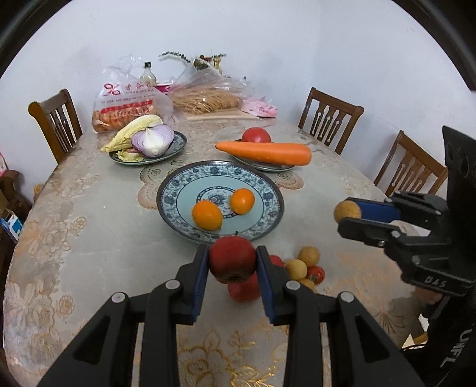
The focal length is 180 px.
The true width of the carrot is 37 mm.
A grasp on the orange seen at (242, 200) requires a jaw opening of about 30 mm.
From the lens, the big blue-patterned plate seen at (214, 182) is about 290 mm away.
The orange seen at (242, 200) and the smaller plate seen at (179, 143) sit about 239 mm from each other.
